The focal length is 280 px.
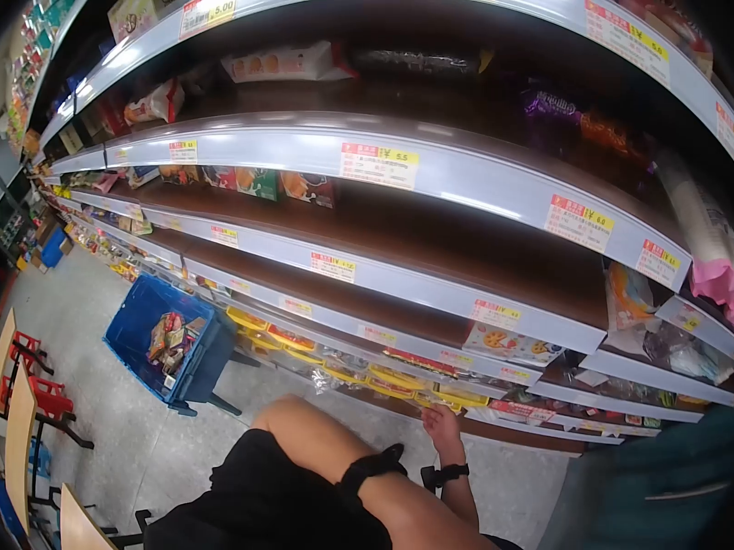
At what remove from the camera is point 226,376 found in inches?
59.93

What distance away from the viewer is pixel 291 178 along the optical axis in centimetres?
39.5

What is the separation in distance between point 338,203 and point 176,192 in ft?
1.33

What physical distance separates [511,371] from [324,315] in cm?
38.3

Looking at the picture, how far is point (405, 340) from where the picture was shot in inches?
20.13

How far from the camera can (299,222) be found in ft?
1.49

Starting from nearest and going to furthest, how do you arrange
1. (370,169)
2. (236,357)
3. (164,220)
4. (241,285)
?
1. (370,169)
2. (164,220)
3. (241,285)
4. (236,357)

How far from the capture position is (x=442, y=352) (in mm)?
496

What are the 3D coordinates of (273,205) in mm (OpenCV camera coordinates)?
(-158, -120, 454)

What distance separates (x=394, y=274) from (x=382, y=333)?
0.20 meters

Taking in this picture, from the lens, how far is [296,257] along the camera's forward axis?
0.38 metres

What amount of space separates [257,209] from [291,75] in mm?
252

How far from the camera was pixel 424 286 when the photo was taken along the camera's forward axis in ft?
1.12

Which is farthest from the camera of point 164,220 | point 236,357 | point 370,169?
point 236,357

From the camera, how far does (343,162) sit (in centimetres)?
22.0

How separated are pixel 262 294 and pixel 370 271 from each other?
1.075 ft

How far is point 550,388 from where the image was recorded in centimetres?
46.9

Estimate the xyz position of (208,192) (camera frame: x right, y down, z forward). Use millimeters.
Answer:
(-318, -169, 488)

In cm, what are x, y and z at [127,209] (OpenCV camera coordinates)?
(-61.1, -17.7, 51.5)

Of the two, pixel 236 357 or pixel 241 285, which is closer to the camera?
pixel 241 285

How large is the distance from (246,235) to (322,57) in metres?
0.28
